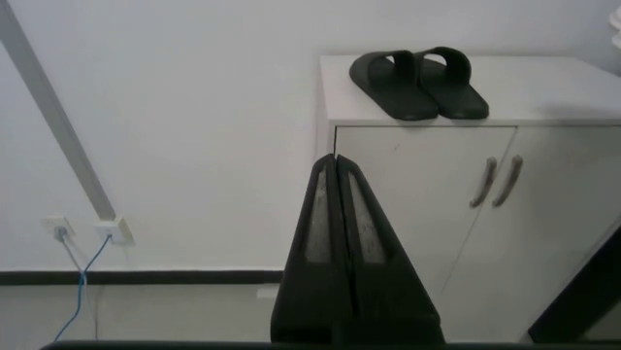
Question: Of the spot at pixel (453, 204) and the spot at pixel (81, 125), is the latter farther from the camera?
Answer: yep

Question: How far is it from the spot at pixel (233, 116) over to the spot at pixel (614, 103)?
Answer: 58.4cm

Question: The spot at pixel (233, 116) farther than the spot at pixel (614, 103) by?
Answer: 19.1cm

